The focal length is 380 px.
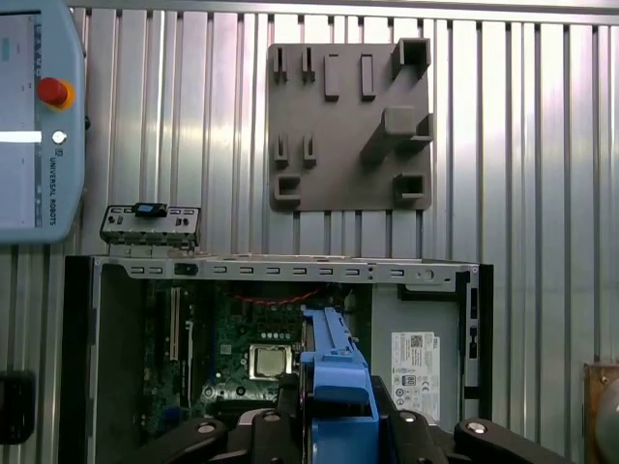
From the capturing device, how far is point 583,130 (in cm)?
50.9

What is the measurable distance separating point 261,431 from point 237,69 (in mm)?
486

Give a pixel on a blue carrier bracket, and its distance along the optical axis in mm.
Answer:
[334,371], 124 mm

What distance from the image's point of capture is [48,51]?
0.451m

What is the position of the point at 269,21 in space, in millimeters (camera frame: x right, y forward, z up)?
(-53, 502, 285)

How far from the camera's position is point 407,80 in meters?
0.493

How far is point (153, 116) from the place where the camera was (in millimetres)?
492

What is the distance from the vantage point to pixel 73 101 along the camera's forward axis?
0.445 metres

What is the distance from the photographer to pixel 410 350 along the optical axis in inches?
13.10

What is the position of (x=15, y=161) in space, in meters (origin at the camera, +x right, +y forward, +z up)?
(-0.349, 0.449, 0.089)

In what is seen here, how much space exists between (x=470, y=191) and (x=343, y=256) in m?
0.190

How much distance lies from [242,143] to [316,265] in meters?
0.245

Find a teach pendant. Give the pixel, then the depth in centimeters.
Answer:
(29, 127), 44.9 centimeters

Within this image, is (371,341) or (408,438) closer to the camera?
(408,438)

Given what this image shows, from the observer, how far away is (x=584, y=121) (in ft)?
1.673

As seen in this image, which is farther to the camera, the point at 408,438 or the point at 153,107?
the point at 153,107

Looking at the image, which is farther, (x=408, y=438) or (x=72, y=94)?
(x=72, y=94)

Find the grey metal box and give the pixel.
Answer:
(416,320)

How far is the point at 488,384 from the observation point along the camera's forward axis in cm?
32.1

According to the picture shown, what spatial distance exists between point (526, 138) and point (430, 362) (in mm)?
350
